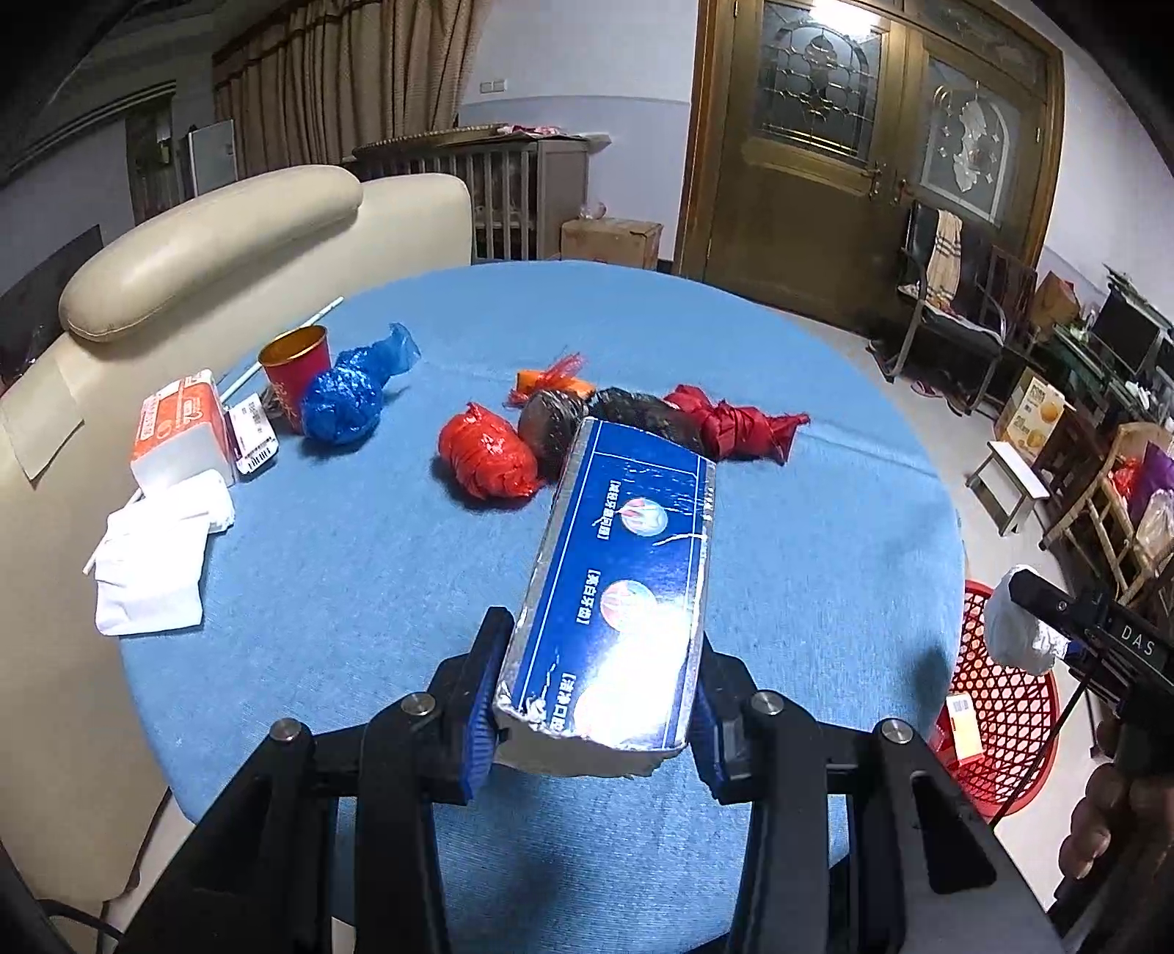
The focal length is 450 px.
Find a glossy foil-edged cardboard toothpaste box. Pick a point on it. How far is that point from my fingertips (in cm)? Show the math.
Where the fingertips would meet: pixel (584, 621), depth ≈ 13.1 cm
Glossy foil-edged cardboard toothpaste box: pixel (596, 684), depth ≈ 8.4 cm
Forward = object depth − fingertip depth = 8.4 − 13.1 = -4.7 cm
Right of the fingertips ≈ 0.3 cm
Down from the fingertips ≈ 0.1 cm
Straight-line distance = √(forward² + right² + down²) = √((-4.7)² + 0.3² + 0.1²) = 4.7 cm
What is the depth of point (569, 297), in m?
0.591
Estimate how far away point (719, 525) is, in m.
0.303
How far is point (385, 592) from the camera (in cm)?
25.4
